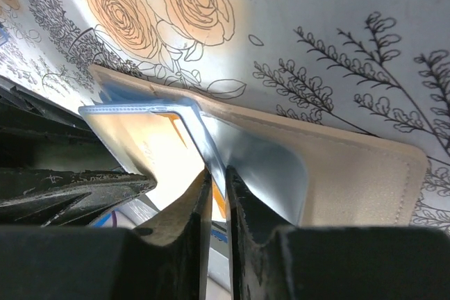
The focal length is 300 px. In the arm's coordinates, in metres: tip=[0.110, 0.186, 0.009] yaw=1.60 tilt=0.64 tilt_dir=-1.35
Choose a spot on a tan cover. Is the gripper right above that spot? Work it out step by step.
Tan cover: pixel (367, 169)
Going straight down, the gripper lands at: (218, 173)
Offset right in the image ≈ 0.053 m
Offset up in the image ≈ 0.054 m
Image right, in the arm's axes = (cos(yaw), sin(yaw)) = (cos(1.60), sin(1.60)) = (-0.029, 1.000)
Image up, in the arm's axes = (-sin(yaw), cos(yaw)) = (-1.000, -0.029)
Move = offset right · image right + offset up · image up = 0.053 · (-0.029, 1.000) + 0.054 · (-1.000, -0.029) = (-0.056, 0.051) m
New position = tip + move = (0.110, 0.186) + (-0.056, 0.051) = (0.054, 0.237) m
Length of the move = √((-0.056)² + 0.051²) = 0.076 m
Lined up (within 0.02 m)? 0.076 ≥ 0.02, so no
